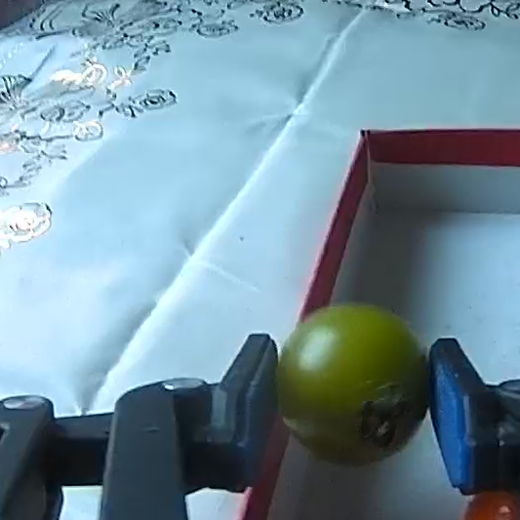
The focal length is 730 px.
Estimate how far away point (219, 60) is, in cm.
42.3
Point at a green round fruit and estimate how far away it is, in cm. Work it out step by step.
Pixel: (352, 366)
Edge pixels: (352, 303), (352, 463)
Span in the image = 463 - 303 = 160 px
Physical span ~ 3.0 cm
Depth = focal length * physical span / span in the image = 730 * 3.0 / 160 = 13.7 cm
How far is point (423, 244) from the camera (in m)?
0.267
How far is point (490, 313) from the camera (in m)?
0.235
